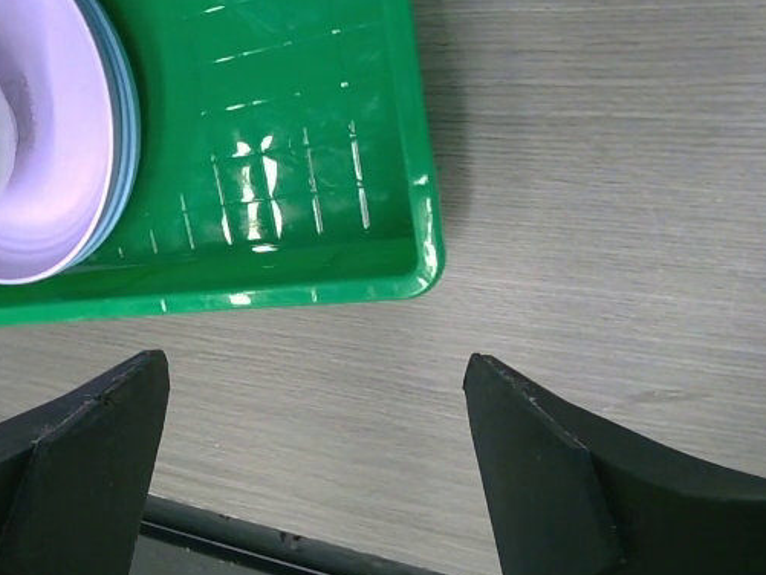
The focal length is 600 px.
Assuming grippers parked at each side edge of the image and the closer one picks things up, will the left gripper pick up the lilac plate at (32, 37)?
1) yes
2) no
1)
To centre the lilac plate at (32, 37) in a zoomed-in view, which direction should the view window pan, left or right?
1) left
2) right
1)
